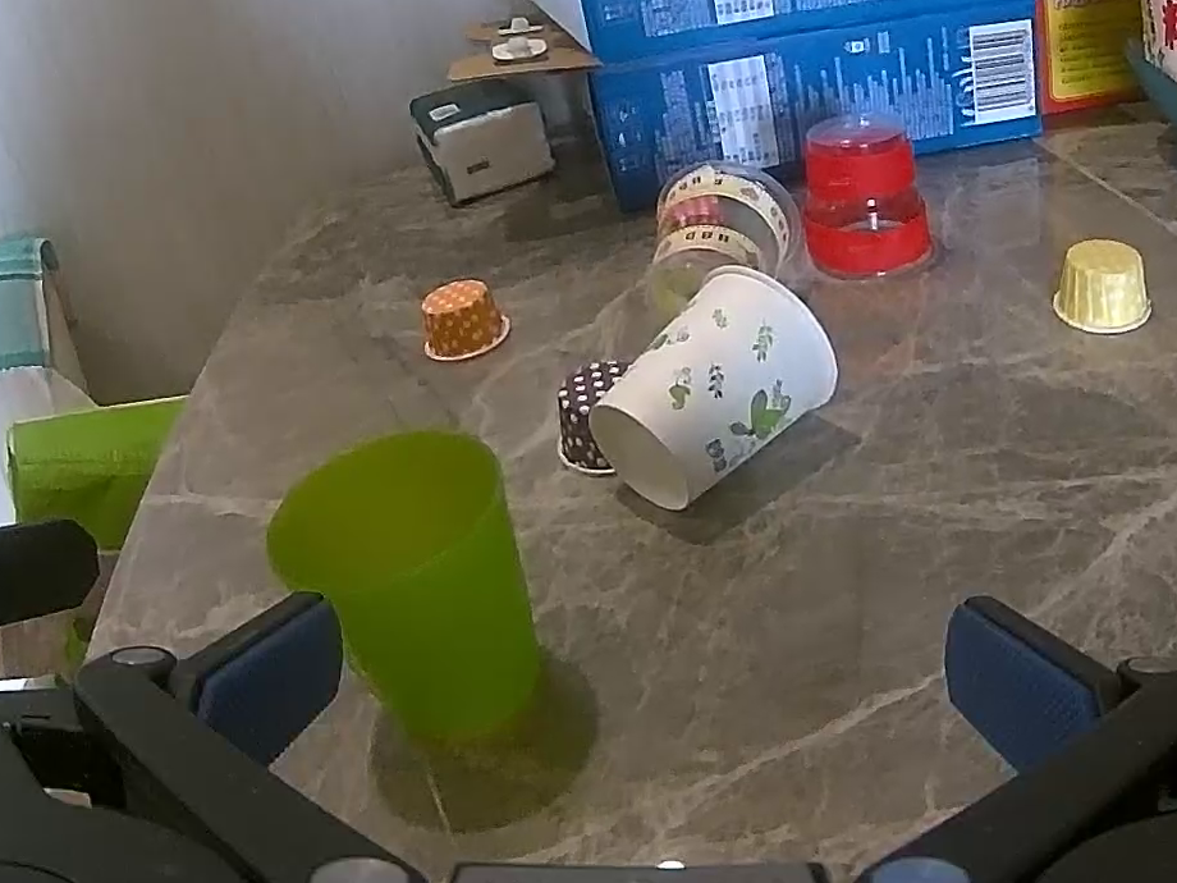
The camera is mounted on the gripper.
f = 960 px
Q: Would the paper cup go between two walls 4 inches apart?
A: Yes
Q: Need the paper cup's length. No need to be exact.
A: 4 inches
